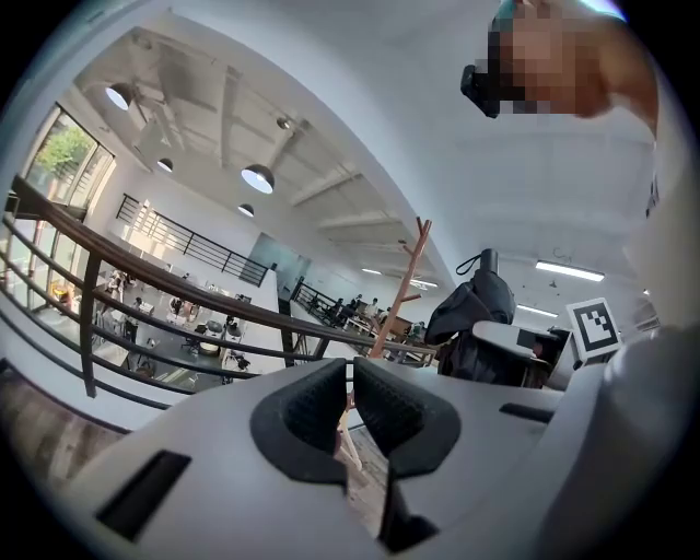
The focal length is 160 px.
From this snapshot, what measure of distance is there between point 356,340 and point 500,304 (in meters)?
1.293

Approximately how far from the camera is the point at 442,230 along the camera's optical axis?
2.051m

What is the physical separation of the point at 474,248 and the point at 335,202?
4188 millimetres

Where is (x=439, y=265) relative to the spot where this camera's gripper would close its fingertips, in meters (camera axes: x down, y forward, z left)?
(-0.259, 2.327, -1.401)

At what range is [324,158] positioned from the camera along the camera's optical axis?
10.662 ft

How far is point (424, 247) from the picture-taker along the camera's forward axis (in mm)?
2114

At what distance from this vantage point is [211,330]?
4.908 meters

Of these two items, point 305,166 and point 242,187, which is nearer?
point 305,166

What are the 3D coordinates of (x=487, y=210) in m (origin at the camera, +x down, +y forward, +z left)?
(-1.324, 2.552, -2.672)

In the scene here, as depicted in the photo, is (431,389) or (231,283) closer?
(431,389)

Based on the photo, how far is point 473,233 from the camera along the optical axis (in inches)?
128.65

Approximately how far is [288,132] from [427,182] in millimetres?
2874

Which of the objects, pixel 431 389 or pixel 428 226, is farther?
pixel 428 226

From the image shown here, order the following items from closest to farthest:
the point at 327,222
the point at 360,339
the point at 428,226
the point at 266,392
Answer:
the point at 266,392, the point at 428,226, the point at 360,339, the point at 327,222

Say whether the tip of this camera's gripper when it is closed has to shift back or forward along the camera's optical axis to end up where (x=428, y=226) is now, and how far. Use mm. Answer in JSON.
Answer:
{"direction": "forward", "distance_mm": 661}

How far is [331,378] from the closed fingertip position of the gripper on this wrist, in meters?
0.028

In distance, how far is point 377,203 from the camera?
4155 mm

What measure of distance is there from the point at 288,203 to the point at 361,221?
3034 mm

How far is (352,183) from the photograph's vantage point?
3.736 m

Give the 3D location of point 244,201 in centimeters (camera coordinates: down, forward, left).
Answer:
(-263.7, 483.2, 364.6)

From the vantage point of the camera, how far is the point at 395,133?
117.1 cm

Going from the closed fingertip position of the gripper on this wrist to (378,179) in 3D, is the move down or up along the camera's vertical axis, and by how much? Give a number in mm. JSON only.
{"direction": "up", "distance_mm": 912}

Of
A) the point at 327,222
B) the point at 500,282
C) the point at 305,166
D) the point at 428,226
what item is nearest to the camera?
the point at 500,282

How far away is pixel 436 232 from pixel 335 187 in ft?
10.987

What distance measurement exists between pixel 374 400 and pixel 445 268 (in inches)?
109.91

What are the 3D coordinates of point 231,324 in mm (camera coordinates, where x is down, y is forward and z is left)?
(1788, 5466, 4598)

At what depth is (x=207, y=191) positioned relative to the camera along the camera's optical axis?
4.030m
